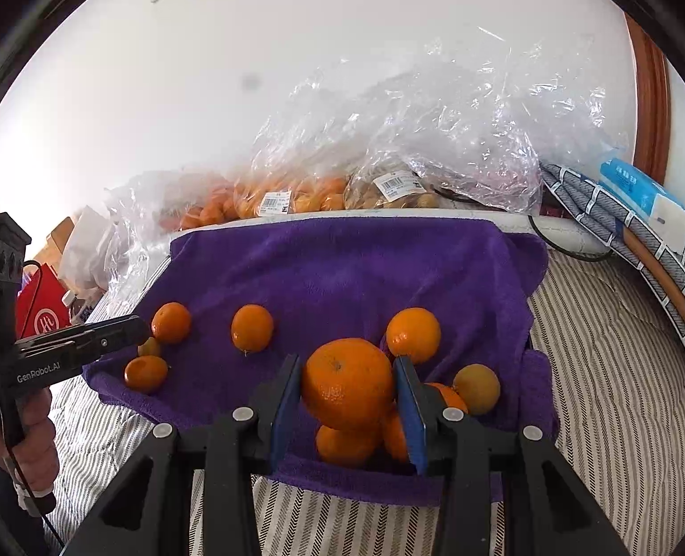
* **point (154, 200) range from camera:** 309 millimetres.
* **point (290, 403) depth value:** 88 millimetres.
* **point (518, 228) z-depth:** 219 millimetres.
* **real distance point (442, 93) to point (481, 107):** 61 millimetres.
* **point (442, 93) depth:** 253 millimetres.
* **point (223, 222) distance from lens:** 385 millimetres.
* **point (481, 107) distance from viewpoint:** 216 millimetres.
